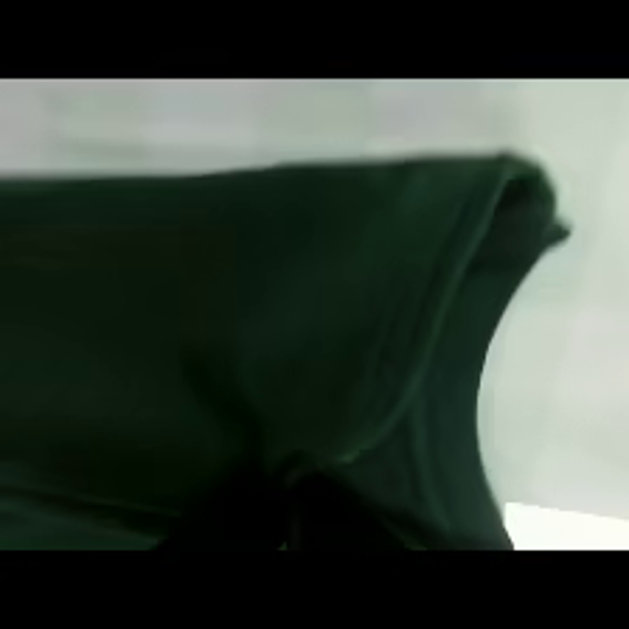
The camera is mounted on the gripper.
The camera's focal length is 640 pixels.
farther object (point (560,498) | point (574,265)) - point (560,498)
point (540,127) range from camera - 22 centimeters
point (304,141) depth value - 22 centimeters
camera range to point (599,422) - 27 centimeters
